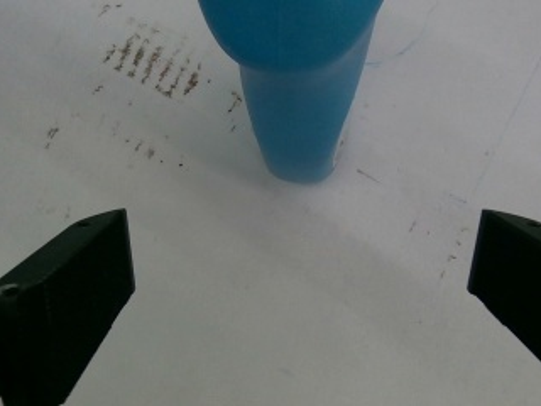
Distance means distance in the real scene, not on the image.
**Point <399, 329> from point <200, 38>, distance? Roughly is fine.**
0.23 metres

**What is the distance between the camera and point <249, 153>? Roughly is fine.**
0.24 metres

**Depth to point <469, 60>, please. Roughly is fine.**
0.23 metres

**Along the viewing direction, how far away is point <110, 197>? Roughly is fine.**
0.24 metres

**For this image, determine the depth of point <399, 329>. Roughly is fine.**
0.21 metres

